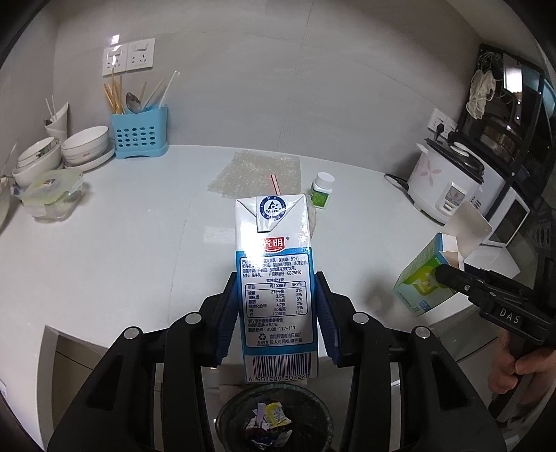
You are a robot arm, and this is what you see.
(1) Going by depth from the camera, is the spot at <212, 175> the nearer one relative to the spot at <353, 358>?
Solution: No
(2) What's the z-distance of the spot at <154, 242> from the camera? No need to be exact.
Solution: It's roughly 296 mm from the lens.
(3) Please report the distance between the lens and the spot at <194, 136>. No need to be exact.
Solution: About 546 mm.
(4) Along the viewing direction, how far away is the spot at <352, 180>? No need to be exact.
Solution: Maybe 591 mm.
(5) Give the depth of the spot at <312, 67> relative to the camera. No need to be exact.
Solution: I'd estimate 446 mm.
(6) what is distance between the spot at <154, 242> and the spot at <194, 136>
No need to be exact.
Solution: 383 mm or so.
